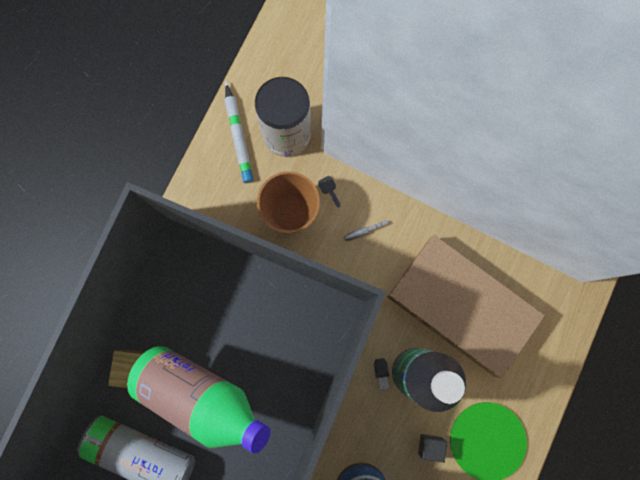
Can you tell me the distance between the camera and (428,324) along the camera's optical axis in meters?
0.744

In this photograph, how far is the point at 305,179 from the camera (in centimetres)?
73.0

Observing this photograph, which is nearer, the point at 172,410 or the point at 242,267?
the point at 172,410

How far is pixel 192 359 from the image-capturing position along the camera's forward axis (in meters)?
0.766

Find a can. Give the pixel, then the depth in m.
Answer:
(132, 453), 0.699 m

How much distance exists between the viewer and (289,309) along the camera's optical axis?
0.777 meters

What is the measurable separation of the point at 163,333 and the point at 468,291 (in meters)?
0.399

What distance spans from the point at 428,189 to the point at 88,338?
0.447 metres

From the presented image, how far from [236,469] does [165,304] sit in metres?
0.230

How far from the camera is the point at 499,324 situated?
2.437ft

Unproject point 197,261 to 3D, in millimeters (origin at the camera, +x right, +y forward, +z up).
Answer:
(-164, 785, -29)

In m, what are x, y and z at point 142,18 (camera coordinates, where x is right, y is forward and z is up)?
(-0.509, 1.685, 0.635)

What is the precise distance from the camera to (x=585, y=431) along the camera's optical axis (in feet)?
5.014

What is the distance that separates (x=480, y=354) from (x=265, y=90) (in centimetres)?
41.8

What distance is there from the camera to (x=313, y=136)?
0.815m

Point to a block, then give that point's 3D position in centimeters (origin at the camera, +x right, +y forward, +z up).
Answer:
[432,448], at (13.8, 72.4, -25.7)

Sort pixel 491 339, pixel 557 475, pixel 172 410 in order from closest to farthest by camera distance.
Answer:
pixel 172 410 → pixel 491 339 → pixel 557 475

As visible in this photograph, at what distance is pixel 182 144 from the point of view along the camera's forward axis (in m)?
1.632

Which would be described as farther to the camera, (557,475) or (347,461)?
(557,475)
